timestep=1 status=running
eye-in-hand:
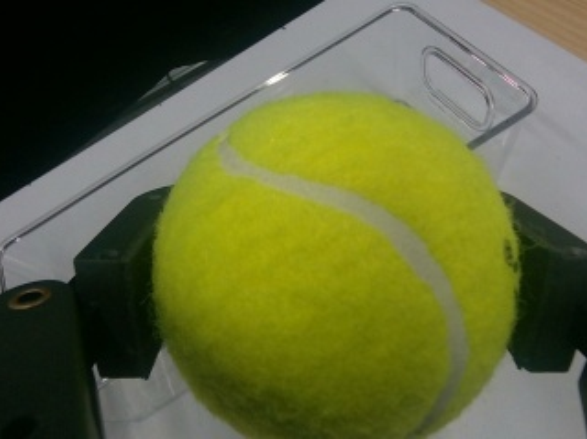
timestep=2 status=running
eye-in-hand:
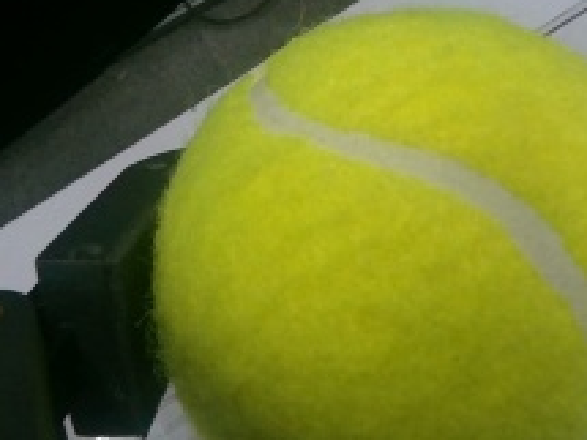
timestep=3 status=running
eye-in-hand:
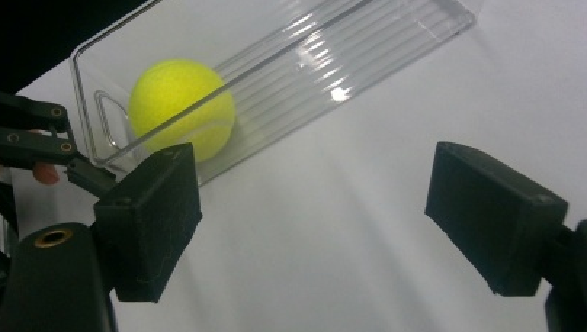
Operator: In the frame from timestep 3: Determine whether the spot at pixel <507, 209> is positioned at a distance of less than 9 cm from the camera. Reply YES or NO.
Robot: YES.
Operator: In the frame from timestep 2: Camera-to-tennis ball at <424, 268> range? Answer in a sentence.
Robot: Looking through the camera, the tennis ball at <424, 268> is about 5.7 cm away.
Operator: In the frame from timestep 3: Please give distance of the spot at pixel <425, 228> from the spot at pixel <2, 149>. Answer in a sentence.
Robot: The 3D distance between the spot at pixel <425, 228> and the spot at pixel <2, 149> comes to 23.3 cm.
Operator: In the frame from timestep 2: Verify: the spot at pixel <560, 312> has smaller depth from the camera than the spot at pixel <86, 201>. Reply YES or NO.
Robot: YES.
